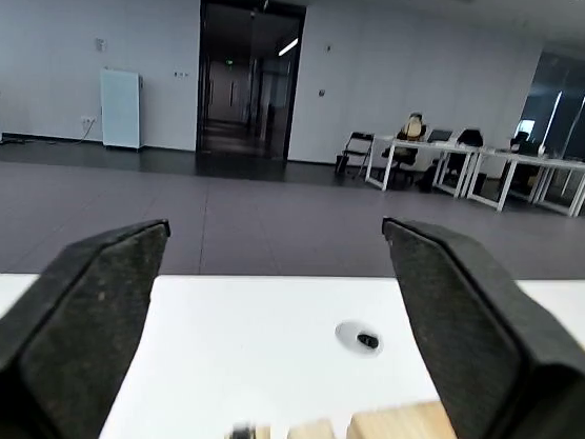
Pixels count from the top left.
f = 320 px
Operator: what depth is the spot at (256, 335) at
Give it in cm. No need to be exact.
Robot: 36 cm.
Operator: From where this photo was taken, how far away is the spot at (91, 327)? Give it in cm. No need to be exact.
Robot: 7 cm.
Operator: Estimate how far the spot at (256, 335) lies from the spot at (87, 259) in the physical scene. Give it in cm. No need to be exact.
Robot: 32 cm.
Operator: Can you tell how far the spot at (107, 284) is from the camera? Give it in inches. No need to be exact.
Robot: 3 in.
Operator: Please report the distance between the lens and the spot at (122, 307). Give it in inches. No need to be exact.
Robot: 3 in.
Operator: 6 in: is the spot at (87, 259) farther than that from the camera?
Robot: No.
